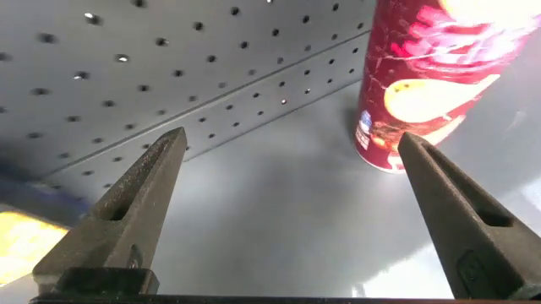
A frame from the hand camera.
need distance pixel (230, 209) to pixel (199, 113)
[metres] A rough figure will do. approx. 0.08m
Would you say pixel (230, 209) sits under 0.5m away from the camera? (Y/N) Y
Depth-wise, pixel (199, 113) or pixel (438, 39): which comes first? pixel (438, 39)
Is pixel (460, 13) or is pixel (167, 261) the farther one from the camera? pixel (167, 261)
